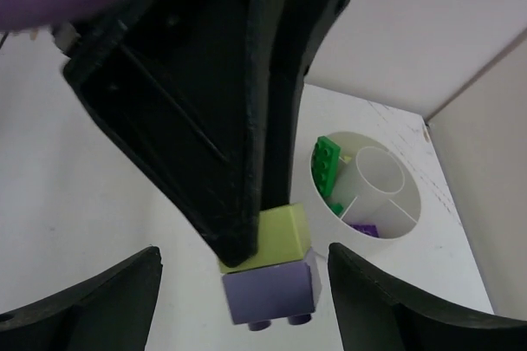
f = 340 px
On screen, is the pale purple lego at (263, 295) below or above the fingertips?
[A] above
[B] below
[B] below
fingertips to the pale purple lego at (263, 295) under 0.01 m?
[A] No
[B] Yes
[A] No
